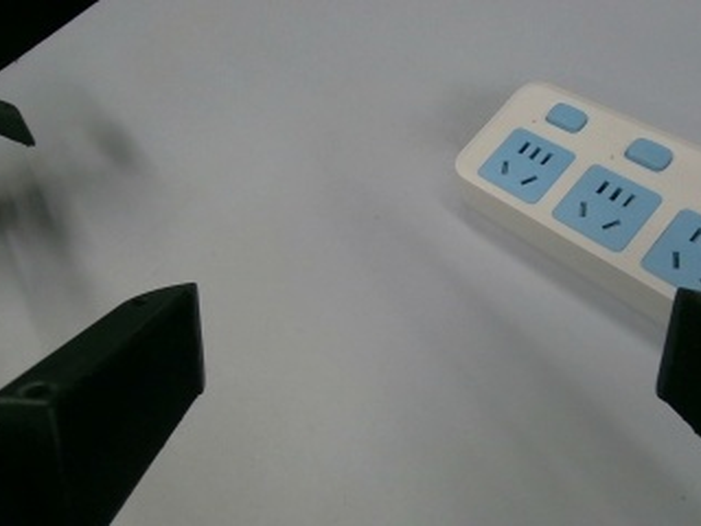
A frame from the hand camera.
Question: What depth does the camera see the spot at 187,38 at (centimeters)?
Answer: 40.9 centimeters

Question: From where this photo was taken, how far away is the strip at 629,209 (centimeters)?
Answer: 19.7 centimeters

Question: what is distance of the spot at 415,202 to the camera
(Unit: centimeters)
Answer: 26.6 centimeters

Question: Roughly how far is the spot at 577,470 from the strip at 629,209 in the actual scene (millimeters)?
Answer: 111 millimeters

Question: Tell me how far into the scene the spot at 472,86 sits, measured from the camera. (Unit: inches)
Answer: 11.3 inches

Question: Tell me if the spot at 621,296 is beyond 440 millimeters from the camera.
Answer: No

